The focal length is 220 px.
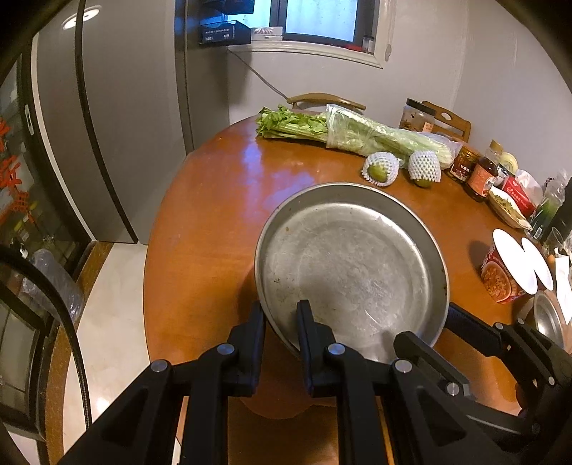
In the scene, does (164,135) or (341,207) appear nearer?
(341,207)

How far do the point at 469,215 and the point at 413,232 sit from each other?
0.960 ft

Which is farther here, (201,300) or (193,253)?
(193,253)

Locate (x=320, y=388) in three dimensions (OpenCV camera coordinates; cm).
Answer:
(1.3, 4.9, 6.6)

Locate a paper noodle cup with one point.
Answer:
[501, 275]

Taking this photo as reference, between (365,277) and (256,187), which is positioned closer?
(365,277)

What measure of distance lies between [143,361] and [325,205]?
0.984 meters

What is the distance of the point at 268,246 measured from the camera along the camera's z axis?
0.468 feet

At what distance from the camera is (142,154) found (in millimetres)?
689

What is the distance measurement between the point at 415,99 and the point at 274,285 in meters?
1.598

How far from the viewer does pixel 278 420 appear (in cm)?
11.5

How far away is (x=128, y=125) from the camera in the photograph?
22.86 inches

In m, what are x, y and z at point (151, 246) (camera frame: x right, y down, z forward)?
(-0.140, -0.003, 0.203)

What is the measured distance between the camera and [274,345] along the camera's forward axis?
151 mm

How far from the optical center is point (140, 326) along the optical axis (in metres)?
0.819

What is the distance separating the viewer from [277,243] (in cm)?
14.8

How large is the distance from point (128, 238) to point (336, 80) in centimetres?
157.4

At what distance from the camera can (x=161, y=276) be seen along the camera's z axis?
0.181 meters
